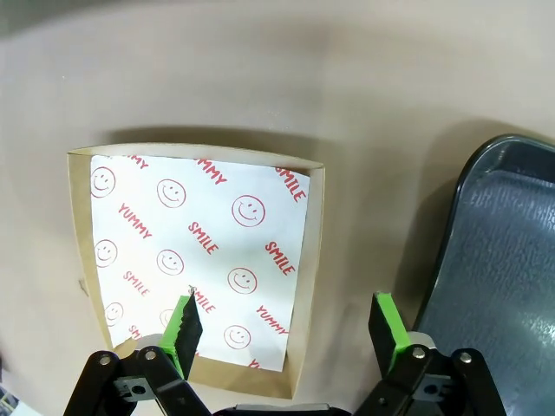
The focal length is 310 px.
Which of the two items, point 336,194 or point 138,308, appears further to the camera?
point 138,308

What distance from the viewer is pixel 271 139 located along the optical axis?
150 mm

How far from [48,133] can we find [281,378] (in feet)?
0.734

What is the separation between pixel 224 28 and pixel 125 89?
6.4 centimetres

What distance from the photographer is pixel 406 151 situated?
0.468 feet

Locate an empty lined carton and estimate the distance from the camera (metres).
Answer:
(195,251), 0.173 metres

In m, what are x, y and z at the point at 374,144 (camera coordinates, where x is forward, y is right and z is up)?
(0.144, 0.044, 0.034)

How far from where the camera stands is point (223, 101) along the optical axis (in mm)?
146

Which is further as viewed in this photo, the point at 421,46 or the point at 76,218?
the point at 76,218

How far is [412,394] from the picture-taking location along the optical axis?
7.1cm

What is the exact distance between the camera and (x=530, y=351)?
16.7 centimetres

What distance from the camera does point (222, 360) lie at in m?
0.194

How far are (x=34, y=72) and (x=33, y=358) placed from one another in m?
0.327

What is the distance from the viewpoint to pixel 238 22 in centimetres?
13.1

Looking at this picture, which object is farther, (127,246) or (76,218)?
(127,246)

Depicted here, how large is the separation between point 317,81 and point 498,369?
0.232 meters

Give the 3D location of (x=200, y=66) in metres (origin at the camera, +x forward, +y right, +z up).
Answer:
(0.141, -0.040, 0.074)

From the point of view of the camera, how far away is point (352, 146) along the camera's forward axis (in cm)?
14.6
